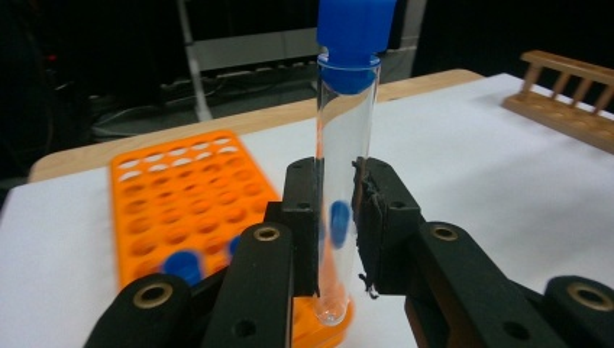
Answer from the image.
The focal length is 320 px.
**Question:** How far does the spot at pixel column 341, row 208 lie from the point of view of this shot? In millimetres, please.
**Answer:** 82 mm

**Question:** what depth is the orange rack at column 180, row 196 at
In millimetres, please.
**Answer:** 263 mm

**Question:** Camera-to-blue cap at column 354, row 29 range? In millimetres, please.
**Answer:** 56 mm

